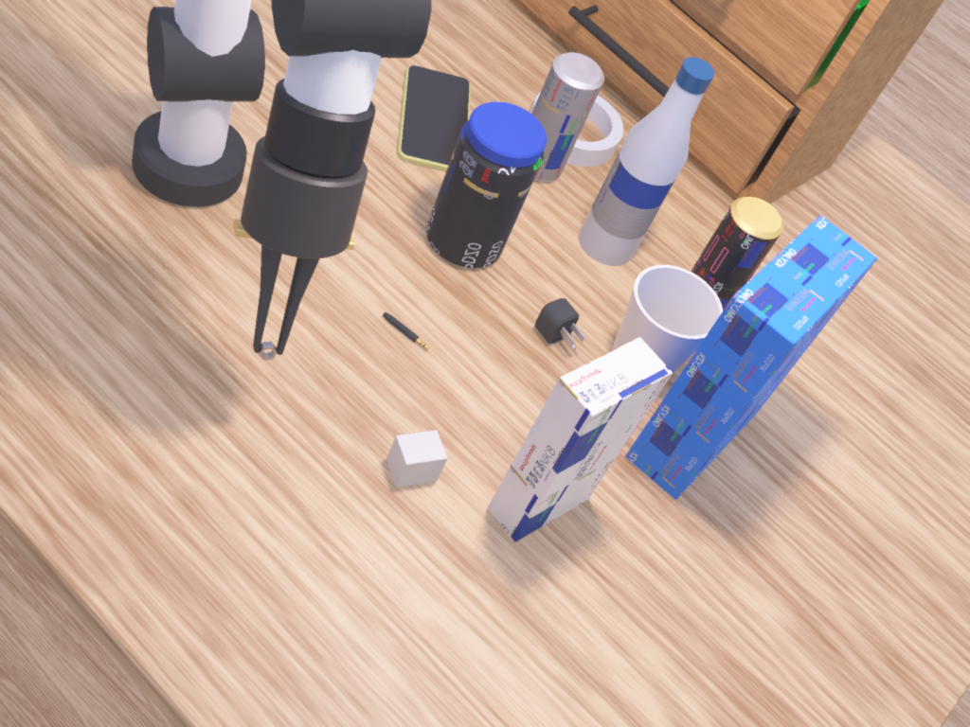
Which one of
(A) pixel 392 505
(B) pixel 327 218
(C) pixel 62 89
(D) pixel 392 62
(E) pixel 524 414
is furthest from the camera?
(D) pixel 392 62

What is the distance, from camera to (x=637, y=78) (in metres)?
1.406

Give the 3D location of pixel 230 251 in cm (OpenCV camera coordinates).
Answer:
(-22.9, -10.1, 114.1)

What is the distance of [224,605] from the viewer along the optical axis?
93.2 cm

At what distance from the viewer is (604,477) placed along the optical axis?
1.107 meters

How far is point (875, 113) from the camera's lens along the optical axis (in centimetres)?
320.4

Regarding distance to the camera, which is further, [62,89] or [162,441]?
[62,89]

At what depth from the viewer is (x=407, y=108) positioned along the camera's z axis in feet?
4.327

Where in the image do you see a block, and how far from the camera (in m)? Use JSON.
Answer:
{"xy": [416, 458], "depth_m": 1.018}

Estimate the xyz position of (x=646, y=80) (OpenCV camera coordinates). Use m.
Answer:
(0.172, -0.302, 1.353)

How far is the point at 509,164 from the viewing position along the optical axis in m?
1.108

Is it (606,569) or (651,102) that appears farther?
(651,102)

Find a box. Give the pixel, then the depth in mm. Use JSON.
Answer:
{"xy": [748, 354], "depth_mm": 979}

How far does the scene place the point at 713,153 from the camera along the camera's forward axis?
137.5 centimetres

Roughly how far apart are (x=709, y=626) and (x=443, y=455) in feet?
0.856

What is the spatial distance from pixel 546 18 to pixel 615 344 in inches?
18.59

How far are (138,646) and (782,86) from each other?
32.74 inches

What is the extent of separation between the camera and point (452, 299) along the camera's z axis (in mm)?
1184

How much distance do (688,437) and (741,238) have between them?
0.216 meters
